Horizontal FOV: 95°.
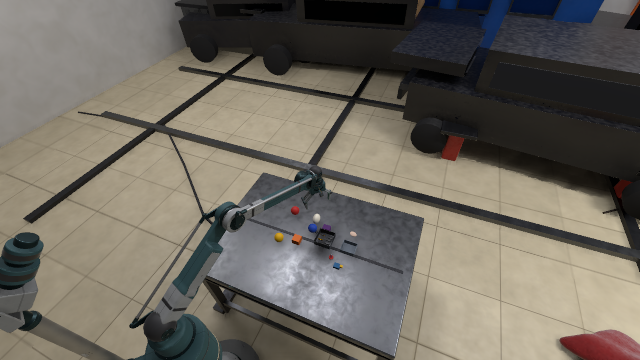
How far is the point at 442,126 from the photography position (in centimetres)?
345.8

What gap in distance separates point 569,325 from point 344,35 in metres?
4.800

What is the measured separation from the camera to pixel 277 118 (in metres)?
4.587

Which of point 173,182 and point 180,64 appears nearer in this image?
point 173,182

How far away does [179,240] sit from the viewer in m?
3.036

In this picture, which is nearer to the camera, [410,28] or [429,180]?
[429,180]

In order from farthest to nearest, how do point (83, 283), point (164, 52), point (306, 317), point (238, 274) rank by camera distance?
point (164, 52), point (83, 283), point (238, 274), point (306, 317)

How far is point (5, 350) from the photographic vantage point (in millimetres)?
2346

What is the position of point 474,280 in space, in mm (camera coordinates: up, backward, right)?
(-908, -2633, 1396)

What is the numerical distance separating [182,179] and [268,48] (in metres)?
3.050

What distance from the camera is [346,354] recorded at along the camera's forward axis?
2074mm

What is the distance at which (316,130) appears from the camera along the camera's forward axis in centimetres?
432.9

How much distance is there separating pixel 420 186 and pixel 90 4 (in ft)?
19.731

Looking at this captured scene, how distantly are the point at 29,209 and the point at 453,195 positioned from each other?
16.178ft

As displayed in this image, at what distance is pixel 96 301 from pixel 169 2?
241.01 inches

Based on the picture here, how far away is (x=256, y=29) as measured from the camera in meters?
5.400

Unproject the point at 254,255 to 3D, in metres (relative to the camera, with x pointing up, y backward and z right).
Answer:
(-0.518, -2.002, -0.450)

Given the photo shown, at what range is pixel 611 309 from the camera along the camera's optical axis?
2421 mm

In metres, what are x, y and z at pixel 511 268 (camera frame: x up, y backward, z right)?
(-0.821, -2.703, 1.776)

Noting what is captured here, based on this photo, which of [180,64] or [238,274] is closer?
[238,274]

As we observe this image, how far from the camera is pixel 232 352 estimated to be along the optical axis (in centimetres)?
224.4

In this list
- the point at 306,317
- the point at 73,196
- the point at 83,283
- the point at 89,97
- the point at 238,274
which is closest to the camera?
the point at 306,317

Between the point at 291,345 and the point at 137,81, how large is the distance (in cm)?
570.0
